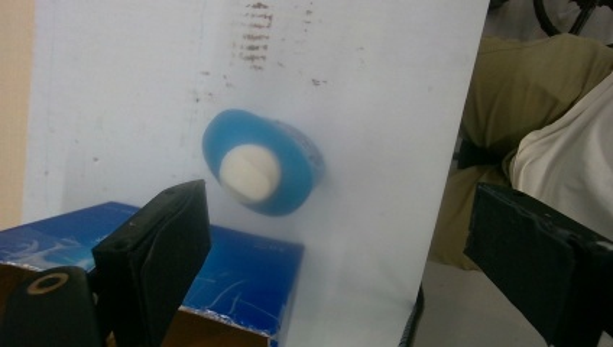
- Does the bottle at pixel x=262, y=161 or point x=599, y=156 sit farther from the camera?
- point x=599, y=156
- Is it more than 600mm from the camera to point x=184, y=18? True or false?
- false
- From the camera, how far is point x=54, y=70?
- around 374mm
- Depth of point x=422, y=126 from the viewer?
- around 345mm
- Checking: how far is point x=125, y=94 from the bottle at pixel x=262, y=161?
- around 290mm
